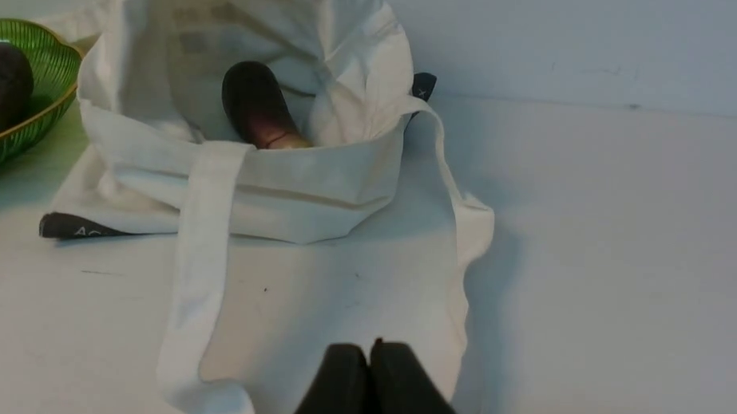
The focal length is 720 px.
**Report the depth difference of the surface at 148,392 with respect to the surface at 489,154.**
-181 millimeters

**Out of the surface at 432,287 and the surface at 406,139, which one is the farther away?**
the surface at 406,139

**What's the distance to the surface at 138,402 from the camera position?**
294 millimeters

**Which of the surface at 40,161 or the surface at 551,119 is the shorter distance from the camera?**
the surface at 40,161

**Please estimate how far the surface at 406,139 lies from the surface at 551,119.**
112 millimeters

